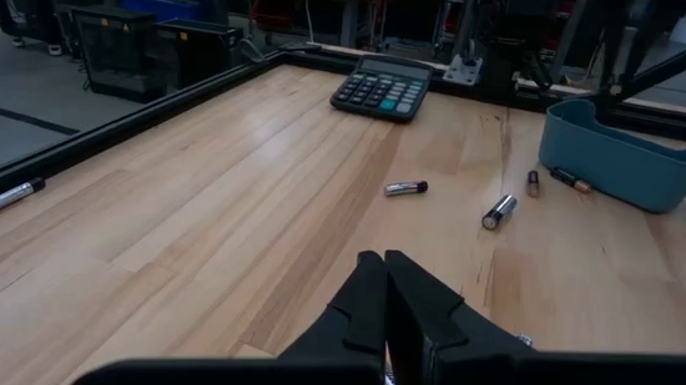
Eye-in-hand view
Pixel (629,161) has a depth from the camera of 38.4 cm.
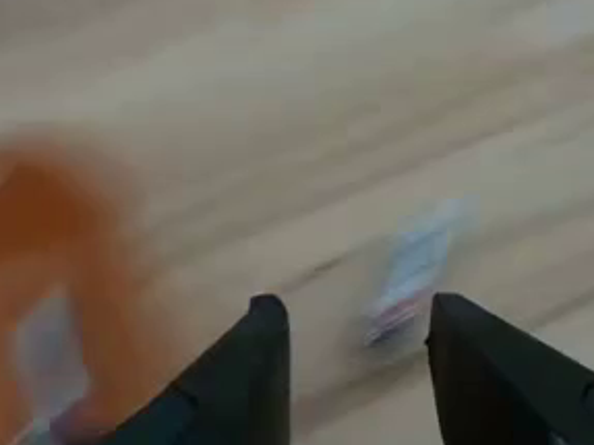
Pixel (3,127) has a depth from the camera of 25.0 cm.
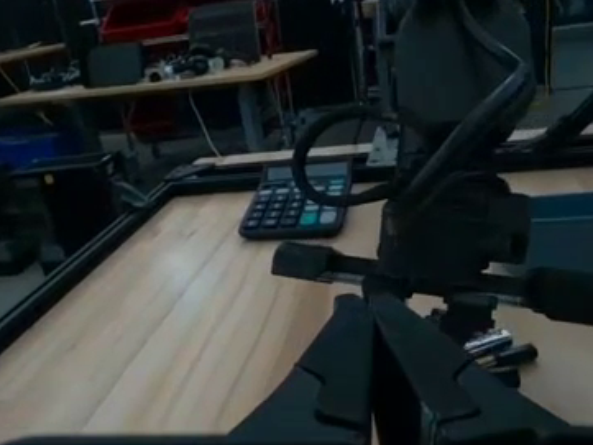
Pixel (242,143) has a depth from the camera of 338.1 cm.
